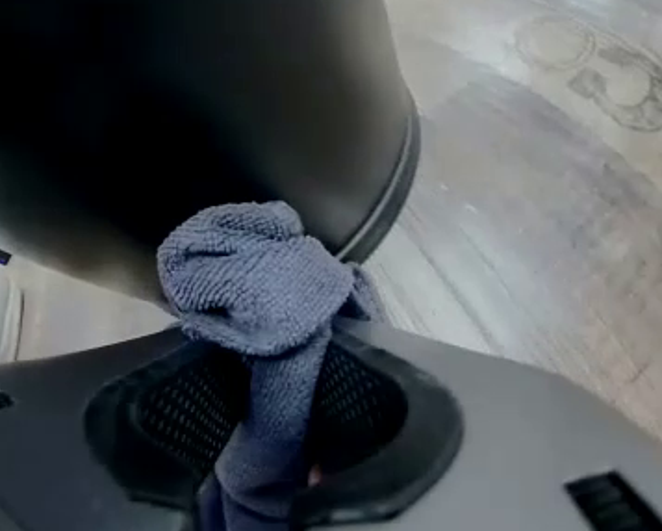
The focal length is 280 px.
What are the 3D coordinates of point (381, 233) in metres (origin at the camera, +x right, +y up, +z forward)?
(0.023, 0.014, 0.129)

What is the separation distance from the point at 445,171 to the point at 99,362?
14.9cm

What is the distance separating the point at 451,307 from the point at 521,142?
0.275ft

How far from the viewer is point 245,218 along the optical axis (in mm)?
78

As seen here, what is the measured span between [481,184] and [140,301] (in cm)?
21.1

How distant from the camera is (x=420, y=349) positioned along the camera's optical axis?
0.284ft

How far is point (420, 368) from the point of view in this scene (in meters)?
0.077

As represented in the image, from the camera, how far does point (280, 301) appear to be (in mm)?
78

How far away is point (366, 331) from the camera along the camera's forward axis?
0.318 feet

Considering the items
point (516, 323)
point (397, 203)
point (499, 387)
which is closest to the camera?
point (499, 387)

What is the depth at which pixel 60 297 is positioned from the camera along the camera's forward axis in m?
0.207

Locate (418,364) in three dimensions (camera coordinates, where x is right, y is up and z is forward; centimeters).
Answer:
(2.4, -2.7, 7.9)

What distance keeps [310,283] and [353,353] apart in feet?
0.079

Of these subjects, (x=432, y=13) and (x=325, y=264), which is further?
(x=432, y=13)

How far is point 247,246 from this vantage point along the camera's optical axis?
3.15 inches

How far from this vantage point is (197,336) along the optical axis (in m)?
0.083

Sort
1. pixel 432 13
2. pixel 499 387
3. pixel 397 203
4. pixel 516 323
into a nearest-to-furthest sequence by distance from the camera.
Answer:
pixel 499 387, pixel 516 323, pixel 397 203, pixel 432 13

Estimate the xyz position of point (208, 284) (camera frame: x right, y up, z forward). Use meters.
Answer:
(-0.034, -0.007, 0.076)

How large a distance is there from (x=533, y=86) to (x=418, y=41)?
8.5cm

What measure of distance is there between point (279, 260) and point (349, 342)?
1.31 inches

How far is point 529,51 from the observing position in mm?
123

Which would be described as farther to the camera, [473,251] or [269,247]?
[473,251]

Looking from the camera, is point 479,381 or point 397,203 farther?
point 397,203
